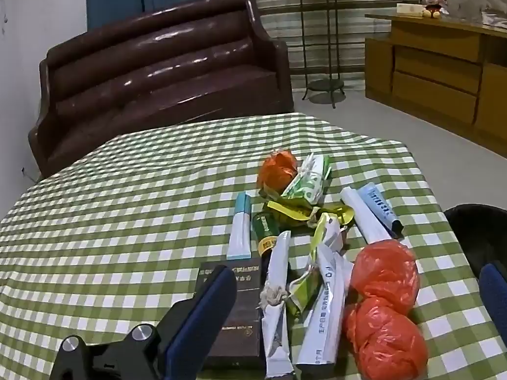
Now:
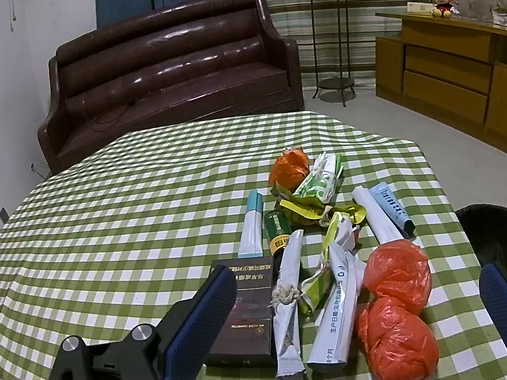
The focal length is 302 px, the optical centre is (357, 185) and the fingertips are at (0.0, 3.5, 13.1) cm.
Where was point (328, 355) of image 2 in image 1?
[317, 356]
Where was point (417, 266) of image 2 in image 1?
[404, 266]
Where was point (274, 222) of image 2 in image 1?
[262, 223]
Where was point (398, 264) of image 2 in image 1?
[386, 264]
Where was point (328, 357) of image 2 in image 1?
[317, 358]
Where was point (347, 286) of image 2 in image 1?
[335, 286]
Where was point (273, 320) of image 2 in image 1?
[261, 322]
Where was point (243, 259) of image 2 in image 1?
[231, 260]
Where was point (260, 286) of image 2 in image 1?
[249, 287]
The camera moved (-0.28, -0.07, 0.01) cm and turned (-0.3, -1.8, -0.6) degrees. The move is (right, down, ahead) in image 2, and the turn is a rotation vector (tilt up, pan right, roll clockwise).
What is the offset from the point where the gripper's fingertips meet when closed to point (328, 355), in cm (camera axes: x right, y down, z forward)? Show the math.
In image 1: (317, 356)
Lens distortion: too large to triangulate
Estimated depth ≈ 15.0 cm
Right of the camera ≈ -1.6 cm
Down from the camera ≈ 9.6 cm
From the fingertips = (right, down, depth) − fingertips = (-1.6, 9.6, 15.0) − (0.0, 3.5, 13.1) = (-1.6, 6.1, 1.9) cm
Would the fingertips close on that exact spot? no
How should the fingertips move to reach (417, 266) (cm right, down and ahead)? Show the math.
In image 1: (404, 266)
Lens distortion: small
Without the rotation = (404, 266) rotated by (0.3, 1.8, 0.6) degrees = (413, 265)
Disparity in x = 413 − 417 = -4 px, too small to triangulate
Estimated depth ≈ 17.8 cm
Right of the camera ≈ 3.7 cm
Down from the camera ≈ 5.0 cm
From the fingertips = (right, down, depth) − fingertips = (3.7, 5.0, 17.8) − (0.0, 3.5, 13.1) = (3.7, 1.5, 4.7) cm
Would the fingertips close on that exact spot? no
